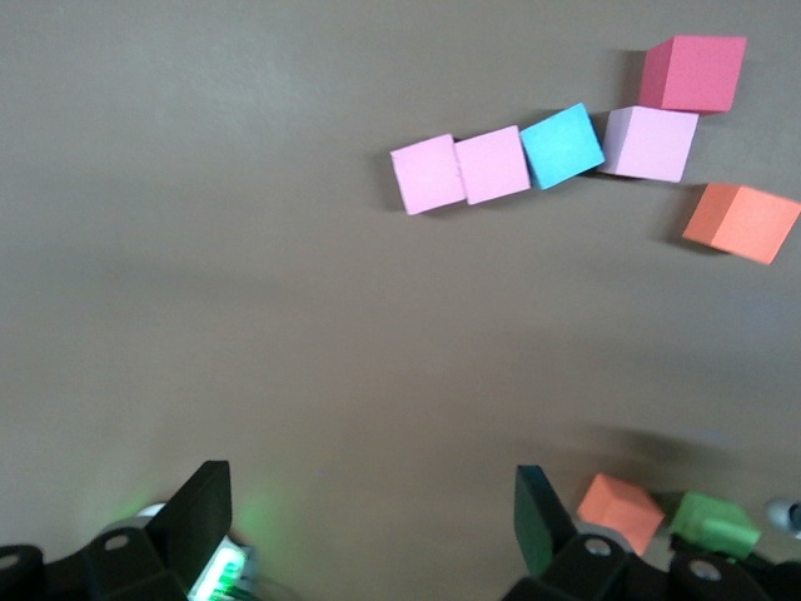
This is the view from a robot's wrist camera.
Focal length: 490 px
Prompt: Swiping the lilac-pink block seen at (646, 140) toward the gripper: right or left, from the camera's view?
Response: Left.

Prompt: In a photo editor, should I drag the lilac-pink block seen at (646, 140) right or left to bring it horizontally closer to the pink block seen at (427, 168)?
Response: Left.

